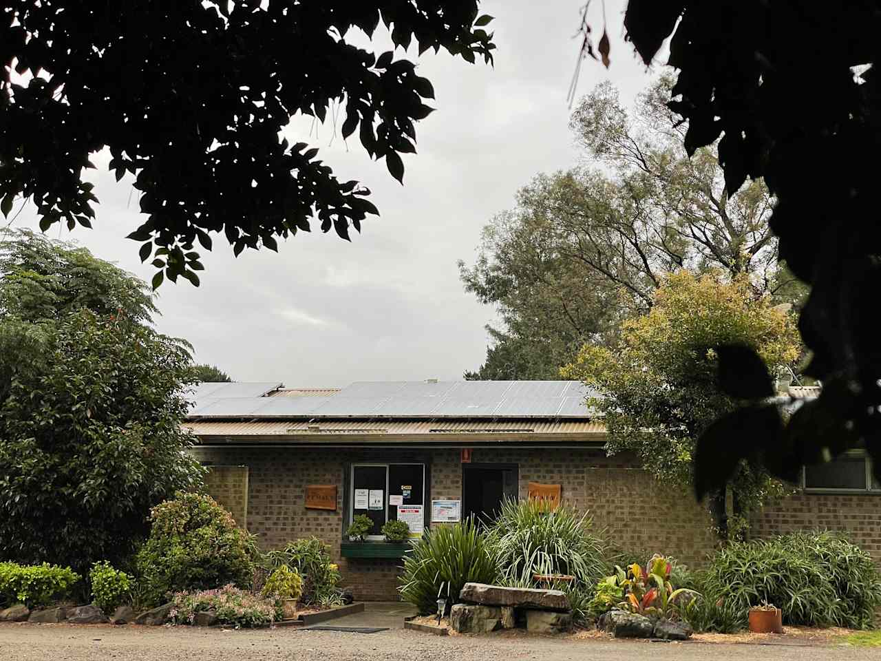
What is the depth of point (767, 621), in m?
10.789
